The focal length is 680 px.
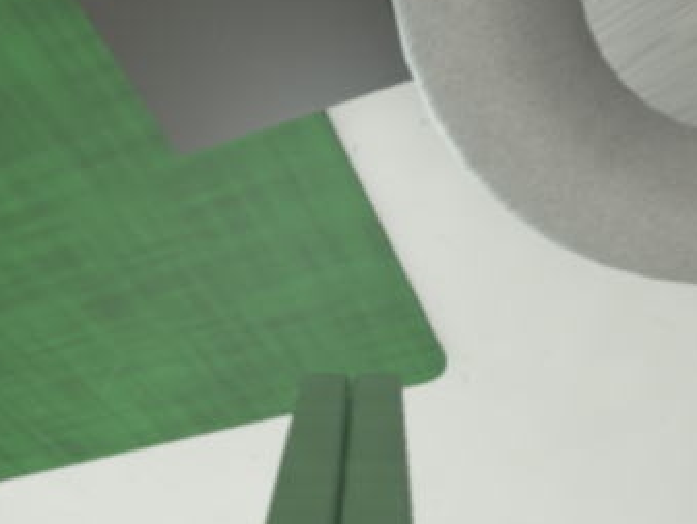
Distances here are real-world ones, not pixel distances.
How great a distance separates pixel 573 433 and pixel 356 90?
0.170 m

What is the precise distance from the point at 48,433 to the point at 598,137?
9.46 inches

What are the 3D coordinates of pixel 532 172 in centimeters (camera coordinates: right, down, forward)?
(4.8, -2.3, 17.6)

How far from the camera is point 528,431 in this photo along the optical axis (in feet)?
0.886

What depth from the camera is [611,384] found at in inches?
9.78

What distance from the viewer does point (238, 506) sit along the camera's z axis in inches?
12.55

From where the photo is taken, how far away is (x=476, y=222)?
206mm

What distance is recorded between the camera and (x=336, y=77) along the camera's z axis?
174 millimetres

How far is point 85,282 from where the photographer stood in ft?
0.765

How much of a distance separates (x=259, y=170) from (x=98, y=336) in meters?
0.095

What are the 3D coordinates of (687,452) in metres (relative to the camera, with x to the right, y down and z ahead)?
(0.138, 0.078, 0.271)

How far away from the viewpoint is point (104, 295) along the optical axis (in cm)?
23.6

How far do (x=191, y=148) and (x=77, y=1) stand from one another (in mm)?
45

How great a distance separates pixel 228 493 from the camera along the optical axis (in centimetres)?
31.3
